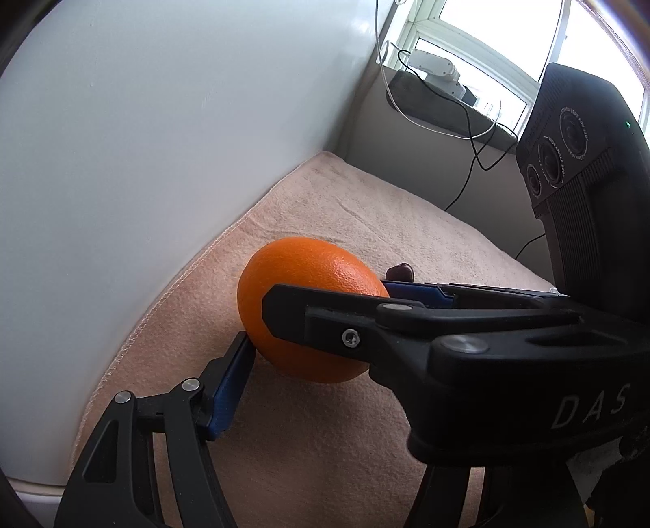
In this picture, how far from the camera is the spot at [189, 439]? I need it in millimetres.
48 mm, roughly.
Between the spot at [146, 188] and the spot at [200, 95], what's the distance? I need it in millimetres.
Just about 46 mm.
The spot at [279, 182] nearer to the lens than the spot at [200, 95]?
No
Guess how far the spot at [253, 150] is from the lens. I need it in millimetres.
The depth is 158 mm.
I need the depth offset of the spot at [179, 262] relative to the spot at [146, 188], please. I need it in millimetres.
Around 52 mm, I think.
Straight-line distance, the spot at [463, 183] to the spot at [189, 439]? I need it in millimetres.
~549 mm
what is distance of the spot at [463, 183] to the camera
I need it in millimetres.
It's about 429 mm away.
